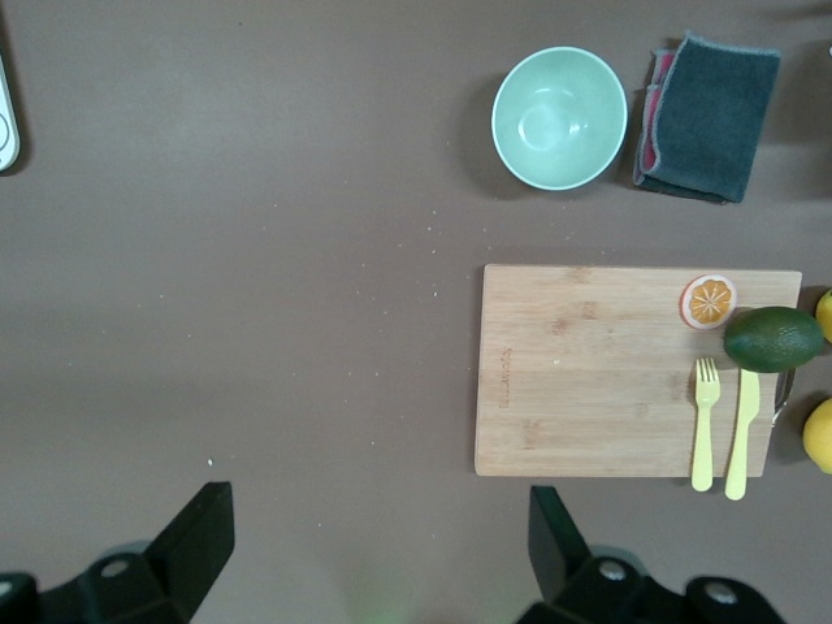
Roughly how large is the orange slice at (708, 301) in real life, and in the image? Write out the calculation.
Real size: about 5.7 cm
Opposite edges: (681, 301), (736, 301)
Size in the image = 736 - 681 = 55 px
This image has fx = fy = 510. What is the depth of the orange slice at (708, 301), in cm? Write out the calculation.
Depth = focal length * real size / size in the image = 510 * 5.7 / 55 = 52.9 cm
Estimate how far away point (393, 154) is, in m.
0.50
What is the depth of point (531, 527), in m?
0.15
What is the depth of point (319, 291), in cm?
53.0
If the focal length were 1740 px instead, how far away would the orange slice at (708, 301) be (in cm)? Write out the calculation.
Depth = focal length * real size / size in the image = 1740 * 5.7 / 55 = 180.3 cm
